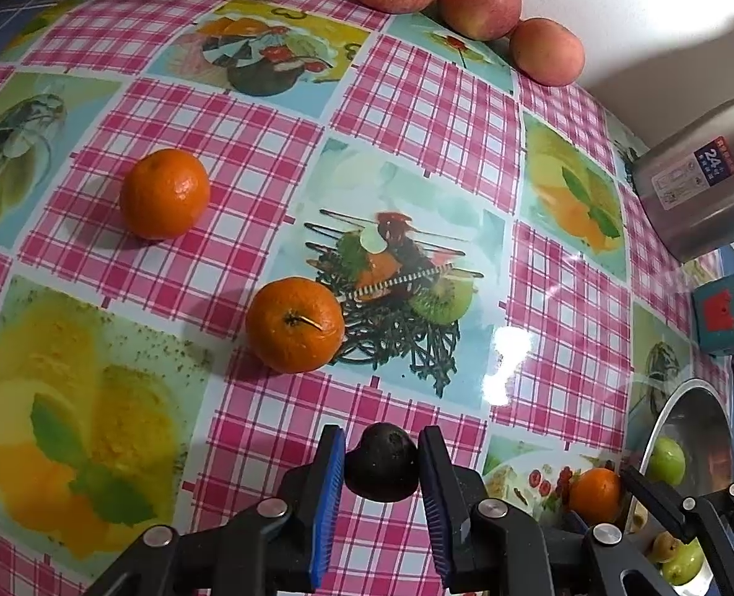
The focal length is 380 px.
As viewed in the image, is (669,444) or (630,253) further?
(630,253)

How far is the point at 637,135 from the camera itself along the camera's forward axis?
0.358 metres

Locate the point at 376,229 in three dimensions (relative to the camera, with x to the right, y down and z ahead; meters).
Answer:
(0.005, -0.034, 0.187)

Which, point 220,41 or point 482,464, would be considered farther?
point 220,41

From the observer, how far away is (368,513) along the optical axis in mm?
144

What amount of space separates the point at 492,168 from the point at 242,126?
153 millimetres

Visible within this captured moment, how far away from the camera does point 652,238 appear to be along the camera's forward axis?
287 millimetres

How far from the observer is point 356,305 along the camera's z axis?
0.564 feet

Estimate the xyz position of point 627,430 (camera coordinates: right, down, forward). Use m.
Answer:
(0.182, 0.088, 0.208)

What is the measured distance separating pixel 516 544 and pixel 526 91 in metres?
0.342

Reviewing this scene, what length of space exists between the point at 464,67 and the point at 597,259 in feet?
0.595

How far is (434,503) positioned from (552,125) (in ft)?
1.030

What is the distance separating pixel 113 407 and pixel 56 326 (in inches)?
1.80

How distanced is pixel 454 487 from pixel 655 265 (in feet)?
1.044

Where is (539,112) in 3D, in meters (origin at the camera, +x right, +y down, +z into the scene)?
(0.144, -0.162, 0.275)

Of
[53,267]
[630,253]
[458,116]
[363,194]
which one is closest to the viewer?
[53,267]

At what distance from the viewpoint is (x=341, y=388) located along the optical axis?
15.8 centimetres

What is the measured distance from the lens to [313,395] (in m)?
0.154

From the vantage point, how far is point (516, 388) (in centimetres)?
18.6

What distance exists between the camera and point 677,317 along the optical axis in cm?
26.9

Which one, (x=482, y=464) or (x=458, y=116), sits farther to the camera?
(x=458, y=116)

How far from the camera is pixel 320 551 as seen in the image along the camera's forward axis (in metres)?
0.064

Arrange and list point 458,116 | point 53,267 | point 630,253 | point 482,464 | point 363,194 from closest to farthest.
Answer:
point 53,267, point 482,464, point 363,194, point 458,116, point 630,253
